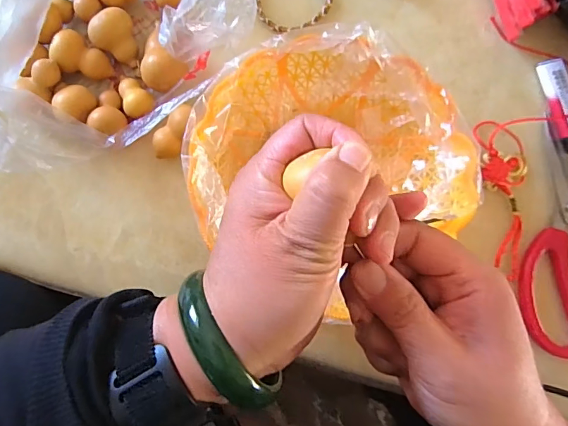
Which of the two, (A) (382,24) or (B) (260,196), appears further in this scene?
(A) (382,24)

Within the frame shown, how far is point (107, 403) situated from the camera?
19.4cm

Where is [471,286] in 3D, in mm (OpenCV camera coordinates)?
(86, 34, 224)

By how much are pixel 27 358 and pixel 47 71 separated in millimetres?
223

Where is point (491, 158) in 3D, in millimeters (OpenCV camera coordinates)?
(169, -48, 384)

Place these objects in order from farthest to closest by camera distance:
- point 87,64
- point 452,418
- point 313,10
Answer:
point 313,10 > point 87,64 > point 452,418

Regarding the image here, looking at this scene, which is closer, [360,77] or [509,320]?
[509,320]

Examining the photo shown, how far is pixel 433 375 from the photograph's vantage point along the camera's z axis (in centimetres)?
21.3

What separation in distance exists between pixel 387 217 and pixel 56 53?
0.930 ft

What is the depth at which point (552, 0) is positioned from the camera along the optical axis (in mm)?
366

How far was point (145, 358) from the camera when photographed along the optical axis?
7.82 inches

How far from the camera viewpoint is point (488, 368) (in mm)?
221

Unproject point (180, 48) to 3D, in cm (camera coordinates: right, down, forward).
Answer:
(-6.9, -10.9, 26.3)

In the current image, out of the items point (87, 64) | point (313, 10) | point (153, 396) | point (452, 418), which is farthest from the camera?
point (313, 10)

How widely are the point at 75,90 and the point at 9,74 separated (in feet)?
0.171

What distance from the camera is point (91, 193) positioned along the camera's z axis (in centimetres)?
34.5

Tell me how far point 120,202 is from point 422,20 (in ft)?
1.024

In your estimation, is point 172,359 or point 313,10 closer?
point 172,359

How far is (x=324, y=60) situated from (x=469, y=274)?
0.196 meters

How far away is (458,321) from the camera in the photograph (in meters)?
0.227

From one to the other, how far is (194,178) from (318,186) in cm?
14.1

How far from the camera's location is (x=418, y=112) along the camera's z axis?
0.326 m

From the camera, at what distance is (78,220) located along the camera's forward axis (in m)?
0.343
